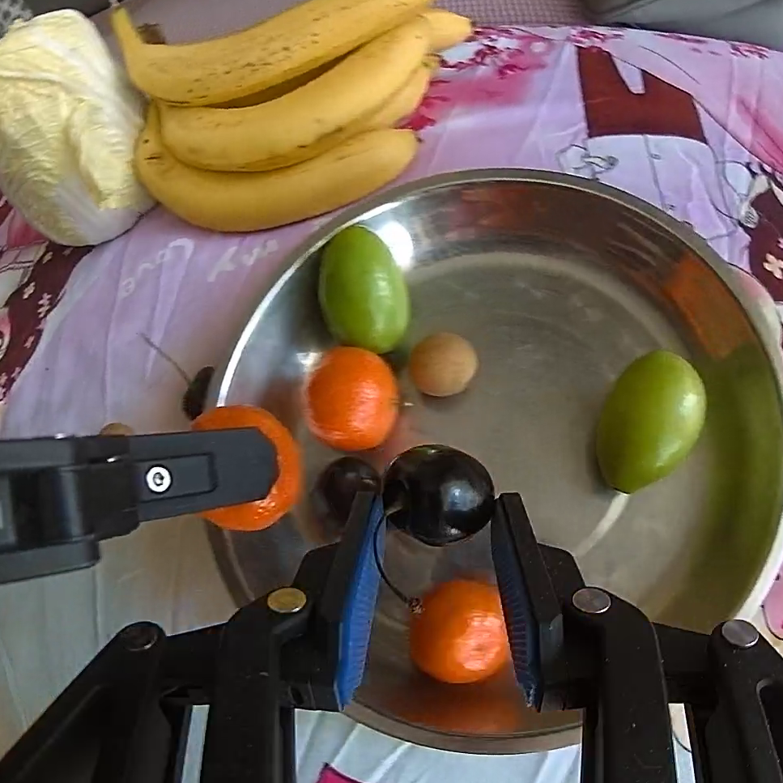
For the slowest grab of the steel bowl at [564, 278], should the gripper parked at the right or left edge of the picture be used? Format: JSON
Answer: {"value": "left"}
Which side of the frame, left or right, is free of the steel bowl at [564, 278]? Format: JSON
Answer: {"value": "left"}
